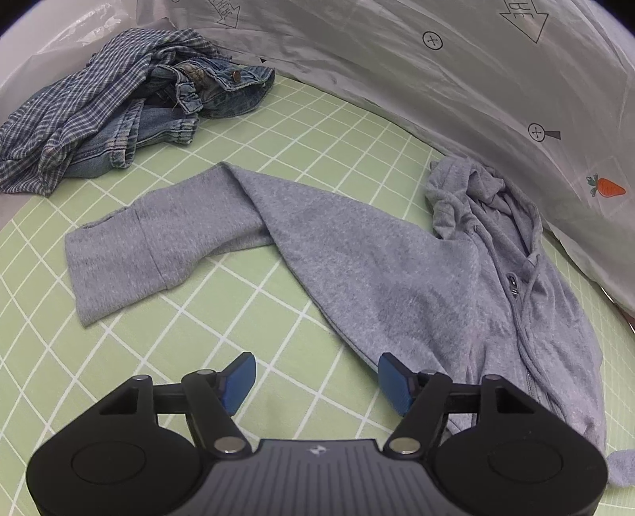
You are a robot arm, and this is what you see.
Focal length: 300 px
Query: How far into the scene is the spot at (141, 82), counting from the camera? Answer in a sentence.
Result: The spot at (141, 82) has a depth from the camera of 0.223 m.
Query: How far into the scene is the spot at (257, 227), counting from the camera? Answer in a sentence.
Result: The spot at (257, 227) has a depth from the camera of 0.232 m.
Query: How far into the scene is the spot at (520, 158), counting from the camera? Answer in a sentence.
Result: The spot at (520, 158) has a depth from the camera of 0.325 m.
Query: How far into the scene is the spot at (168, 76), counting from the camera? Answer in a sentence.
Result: The spot at (168, 76) has a depth from the camera of 0.224 m.
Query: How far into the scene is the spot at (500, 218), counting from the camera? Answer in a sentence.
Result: The spot at (500, 218) has a depth from the camera of 0.352 m.
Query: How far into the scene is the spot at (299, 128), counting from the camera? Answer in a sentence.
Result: The spot at (299, 128) has a depth from the camera of 0.337 m.
